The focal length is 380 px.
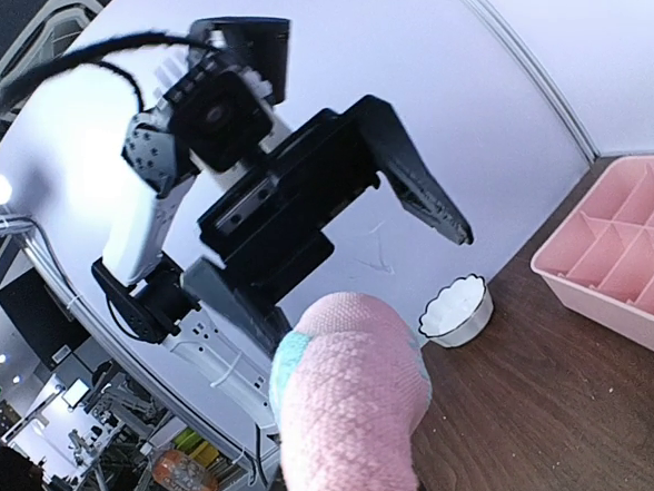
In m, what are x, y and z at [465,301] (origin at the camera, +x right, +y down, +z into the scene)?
(0.240, 0.097, 0.622)

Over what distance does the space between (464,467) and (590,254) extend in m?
0.423

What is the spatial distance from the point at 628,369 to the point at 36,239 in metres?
1.031

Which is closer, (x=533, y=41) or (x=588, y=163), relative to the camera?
(x=533, y=41)

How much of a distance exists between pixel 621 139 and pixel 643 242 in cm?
39.2

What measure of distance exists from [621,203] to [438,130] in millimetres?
357

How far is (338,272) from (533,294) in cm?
34.8

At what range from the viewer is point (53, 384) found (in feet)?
11.050

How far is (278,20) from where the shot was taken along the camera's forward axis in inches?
8.18

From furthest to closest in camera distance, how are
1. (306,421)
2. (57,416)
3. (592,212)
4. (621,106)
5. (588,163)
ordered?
1. (57,416)
2. (588,163)
3. (621,106)
4. (592,212)
5. (306,421)

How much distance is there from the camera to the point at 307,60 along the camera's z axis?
637 mm

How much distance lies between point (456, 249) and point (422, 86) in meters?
0.322

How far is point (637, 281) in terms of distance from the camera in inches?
13.10

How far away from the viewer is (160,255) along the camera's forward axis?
0.430 meters

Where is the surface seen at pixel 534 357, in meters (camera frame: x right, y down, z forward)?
(0.267, 0.146, 0.423)

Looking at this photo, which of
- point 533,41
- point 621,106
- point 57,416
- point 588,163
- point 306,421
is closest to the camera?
point 306,421

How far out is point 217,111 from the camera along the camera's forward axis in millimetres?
137

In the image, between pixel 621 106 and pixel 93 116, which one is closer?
pixel 621 106

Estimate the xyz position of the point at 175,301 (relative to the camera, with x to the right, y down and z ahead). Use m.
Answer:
(-0.191, 0.069, 0.445)

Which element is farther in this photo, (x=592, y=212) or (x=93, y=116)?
(x=93, y=116)

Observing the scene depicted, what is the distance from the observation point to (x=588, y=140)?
66.3 centimetres

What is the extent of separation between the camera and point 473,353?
0.535 metres

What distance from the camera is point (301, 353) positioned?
9.1 cm
